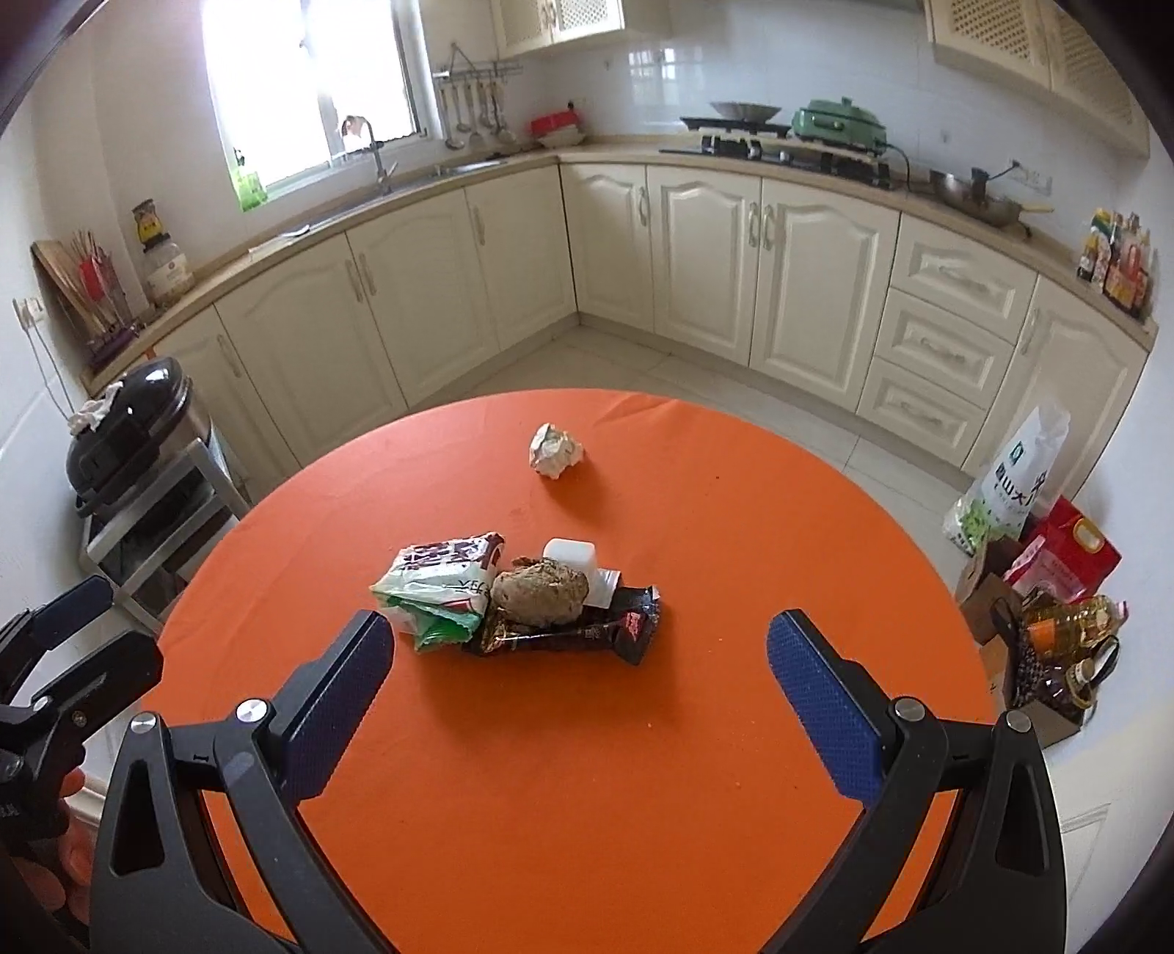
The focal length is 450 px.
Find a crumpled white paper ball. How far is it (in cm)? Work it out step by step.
Location: (555, 450)
Edge pixels: (531, 440), (575, 465)
Size in the image = sqrt((575 - 531)**2 + (465 - 440)**2) = 51 px
Actual size ~ 3.3 cm
Depth = focal length * actual size / size in the image = 450 * 3.3 / 51 = 29.1 cm
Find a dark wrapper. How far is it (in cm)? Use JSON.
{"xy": [588, 632], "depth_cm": 20.6}
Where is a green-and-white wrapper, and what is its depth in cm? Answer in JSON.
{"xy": [436, 580], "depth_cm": 22.0}
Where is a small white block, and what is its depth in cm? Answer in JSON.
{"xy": [568, 555], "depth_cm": 22.5}
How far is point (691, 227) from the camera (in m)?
1.246
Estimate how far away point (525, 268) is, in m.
1.559
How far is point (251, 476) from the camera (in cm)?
114.0
